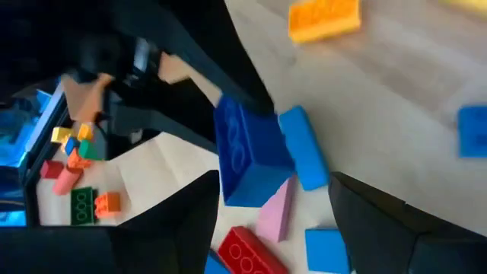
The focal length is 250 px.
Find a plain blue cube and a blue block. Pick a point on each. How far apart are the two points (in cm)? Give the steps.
Plain blue cube: pixel (472, 113), depth ≈ 15.3 cm
Blue block: pixel (256, 160), depth ≈ 9.7 cm
Gap across the image ≈ 14.1 cm
Depth gap = 15.3 − 9.7 = 5.6 cm
Straight-line distance = √(gap across the image² + depth gap²) = √(14.1² + 5.6²) = 15.2 cm
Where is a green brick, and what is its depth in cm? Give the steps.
Pixel: (87, 151)
Edge pixels: (81, 141), (92, 159)
Apparent span = √((92 − 81)² + (159 − 141)²) = 21 px
True span ≈ 3.8 cm
Depth = focal length × true span ÷ apparent span = 250 × 3.8 ÷ 21 = 45.2 cm
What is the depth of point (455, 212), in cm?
16.4
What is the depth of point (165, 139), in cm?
34.9
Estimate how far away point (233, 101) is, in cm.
12.5
